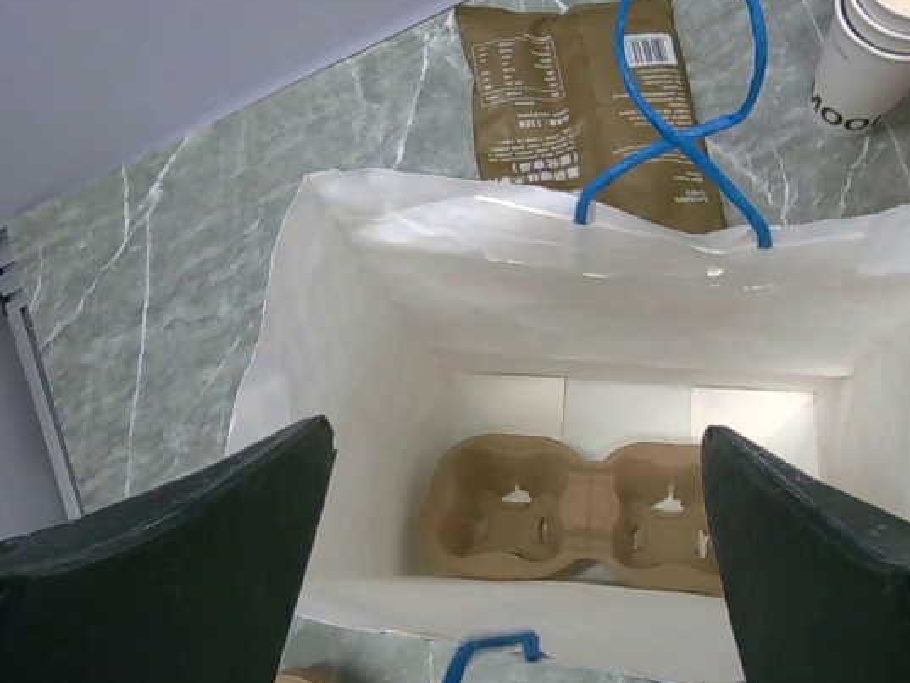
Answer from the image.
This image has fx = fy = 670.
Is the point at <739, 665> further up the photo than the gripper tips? No
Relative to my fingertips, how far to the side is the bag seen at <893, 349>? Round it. Right by 19 cm
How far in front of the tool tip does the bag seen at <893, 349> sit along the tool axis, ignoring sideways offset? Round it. 14 cm
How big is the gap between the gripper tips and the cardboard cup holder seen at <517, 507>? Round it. 33 cm
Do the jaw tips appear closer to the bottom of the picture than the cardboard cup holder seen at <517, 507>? No
